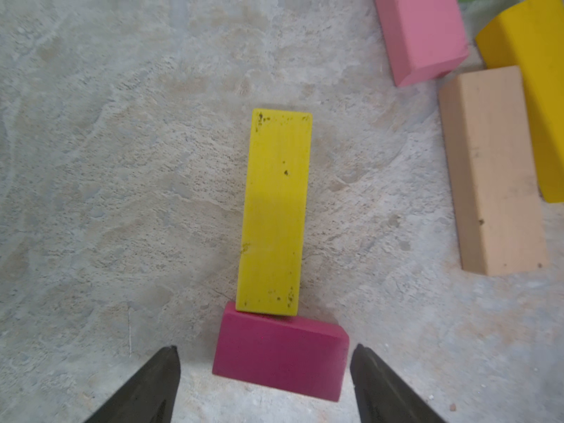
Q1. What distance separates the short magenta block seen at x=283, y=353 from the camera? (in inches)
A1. 3.9 in

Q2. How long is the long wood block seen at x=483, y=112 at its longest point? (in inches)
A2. 3.4 in

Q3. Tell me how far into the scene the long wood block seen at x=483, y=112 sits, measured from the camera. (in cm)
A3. 10.7 cm

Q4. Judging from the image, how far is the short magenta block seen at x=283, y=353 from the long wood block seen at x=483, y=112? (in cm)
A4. 13.5 cm

